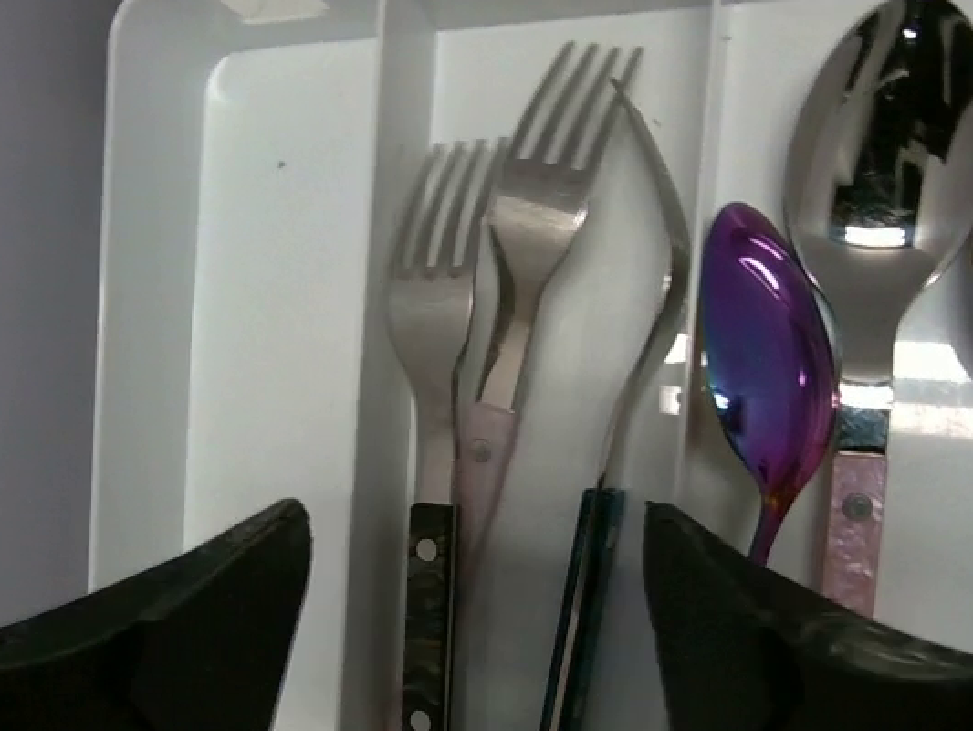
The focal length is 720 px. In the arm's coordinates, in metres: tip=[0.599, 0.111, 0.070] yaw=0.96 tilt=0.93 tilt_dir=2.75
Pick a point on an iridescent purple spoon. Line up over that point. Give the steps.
Iridescent purple spoon: at (767, 375)
Going straight down, the gripper lands at: (531, 500)
Error right in the image ≈ 0.059 m
Error up in the image ≈ 0.030 m
Image right, in the arm's axes = (cos(yaw), sin(yaw)) = (cos(0.96), sin(0.96)) = (0.574, 0.819)
Image up, in the arm's axes = (-sin(yaw), cos(yaw)) = (-0.819, 0.574)
Move = error right × image right + error up × image up = 0.059 × (0.574, 0.819) + 0.030 × (-0.819, 0.574) = (0.009, 0.066) m
Target = tip + move = (0.599, 0.111) + (0.009, 0.066) = (0.608, 0.177) m
Distance to move = √(0.009² + 0.066²) = 0.067 m
Lined up to begin with (within 0.02 m)? 0.067 ≥ 0.02, so no
